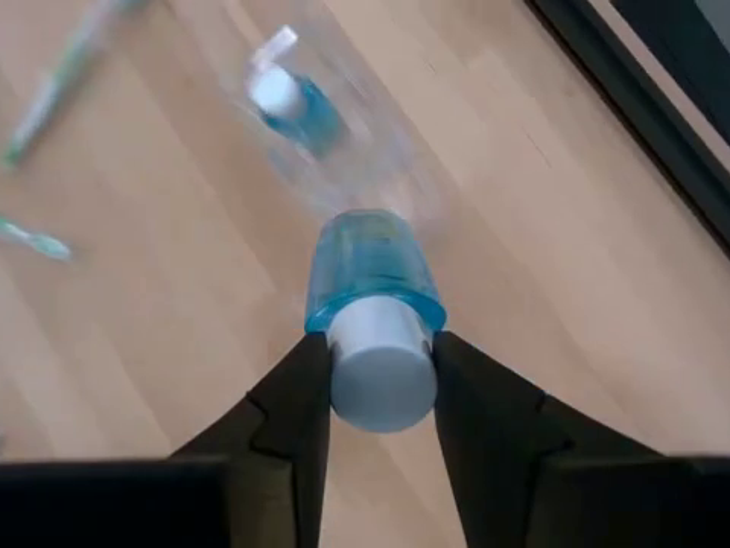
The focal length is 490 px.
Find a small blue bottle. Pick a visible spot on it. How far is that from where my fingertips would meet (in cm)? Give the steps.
Where the fingertips would meet: pixel (386, 355), depth ≈ 10.9 cm
Small blue bottle: pixel (298, 113), depth ≈ 26.6 cm
Forward = object depth - fingertip depth = 26.6 - 10.9 = 15.7 cm
Right of the fingertips ≈ -3.2 cm
Down from the fingertips ≈ -10.3 cm
Distance = √(forward² + right² + down²) = √(15.7² + (-3.2)² + (-10.3)²) = 19.0 cm
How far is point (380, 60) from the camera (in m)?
0.331
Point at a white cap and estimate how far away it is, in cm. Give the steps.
Position in the image: (382, 379)
Edges: (377, 295), (386, 431)
Span in the image = √((386 - 377)² + (431 - 295)²) = 136 px
Physical span ≈ 2.8 cm
Distance from the camera = focal length · physical span / span in the image = 490 · 2.8 / 136 = 10.1 cm
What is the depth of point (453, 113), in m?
0.321
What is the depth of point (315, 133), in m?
0.340
